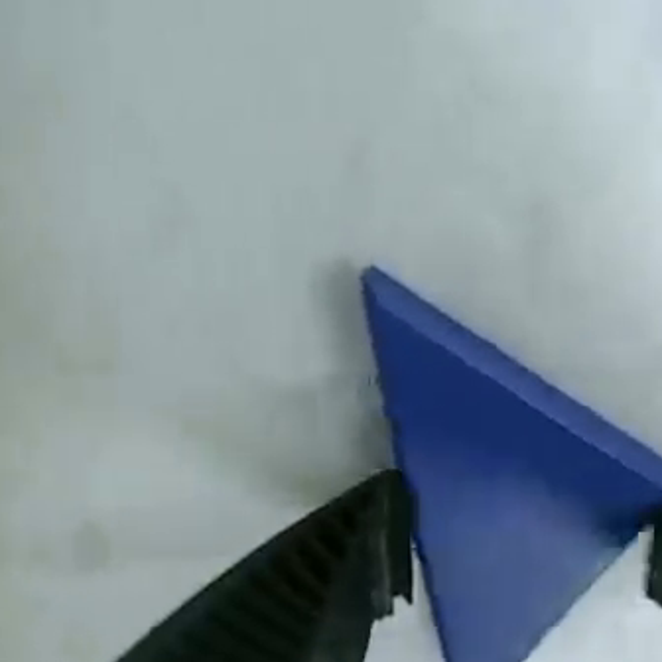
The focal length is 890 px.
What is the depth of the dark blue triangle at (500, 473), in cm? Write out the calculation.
Physical span ~ 3.0 cm
Endpoints: (412, 495), (638, 441)
Span in the image = sqrt((638 - 412)**2 + (495 - 441)**2) = 232 px
Depth = focal length * physical span / span in the image = 890 * 3.0 / 232 = 11.5 cm
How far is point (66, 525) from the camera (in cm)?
12.4
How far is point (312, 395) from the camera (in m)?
0.115
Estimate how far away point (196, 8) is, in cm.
9.5
